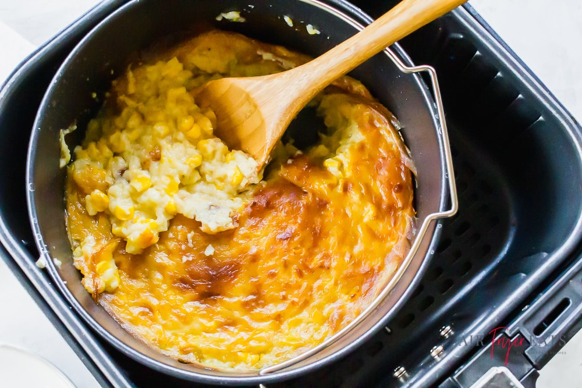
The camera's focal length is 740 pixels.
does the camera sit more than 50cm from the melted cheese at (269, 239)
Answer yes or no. No.
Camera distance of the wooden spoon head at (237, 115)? 36.8cm.
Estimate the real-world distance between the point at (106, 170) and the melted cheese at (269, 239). 8.6cm.
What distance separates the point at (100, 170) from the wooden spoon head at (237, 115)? 7.1cm.
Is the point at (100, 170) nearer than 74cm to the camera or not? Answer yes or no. Yes.
